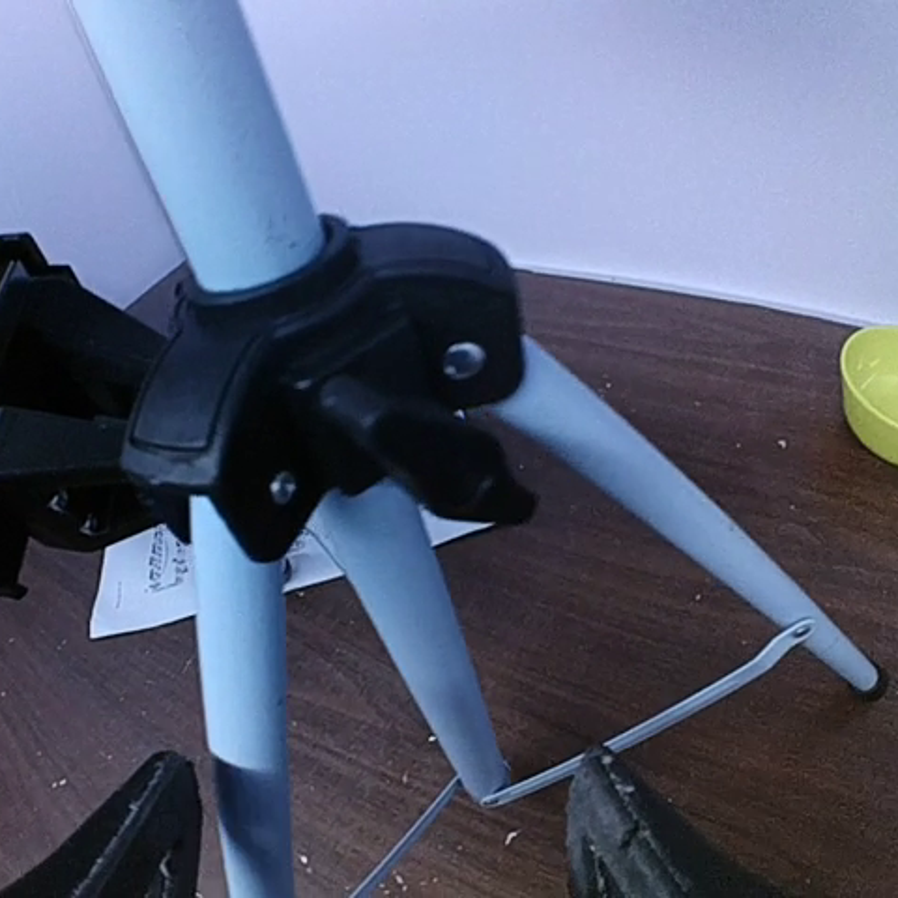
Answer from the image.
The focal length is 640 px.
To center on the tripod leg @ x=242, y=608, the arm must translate left.
